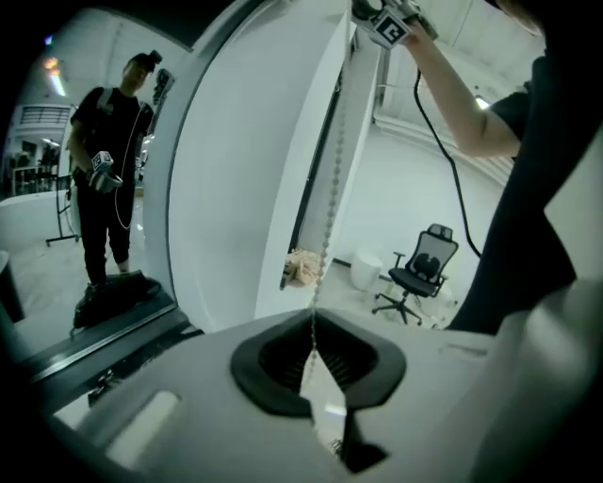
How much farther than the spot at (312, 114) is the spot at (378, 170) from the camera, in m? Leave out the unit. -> 1.95
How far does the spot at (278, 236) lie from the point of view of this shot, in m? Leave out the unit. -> 0.23
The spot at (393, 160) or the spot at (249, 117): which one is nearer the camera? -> spot at (249, 117)
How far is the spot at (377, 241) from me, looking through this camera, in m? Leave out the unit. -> 2.38
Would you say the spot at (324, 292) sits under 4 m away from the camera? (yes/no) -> Yes
